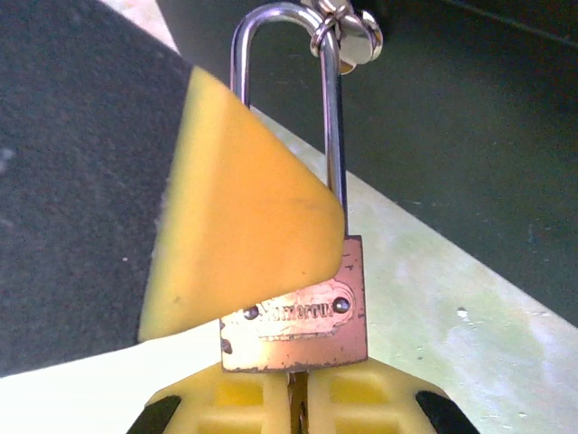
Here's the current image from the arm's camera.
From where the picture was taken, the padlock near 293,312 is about 2.7 inches away.
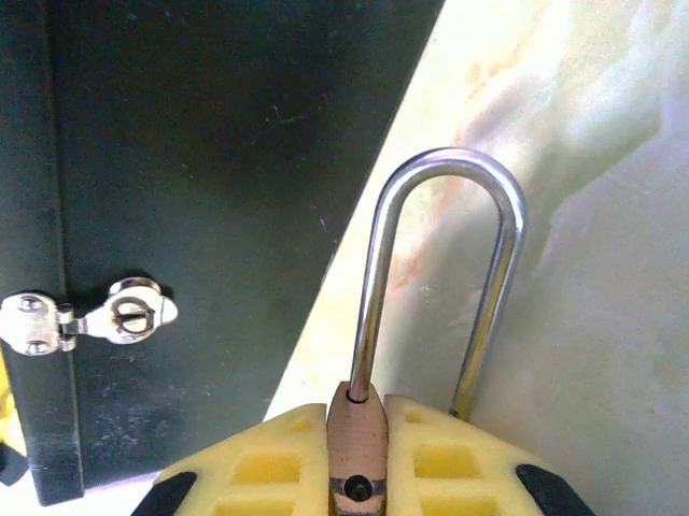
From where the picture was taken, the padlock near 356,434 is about 3.1 inches away.
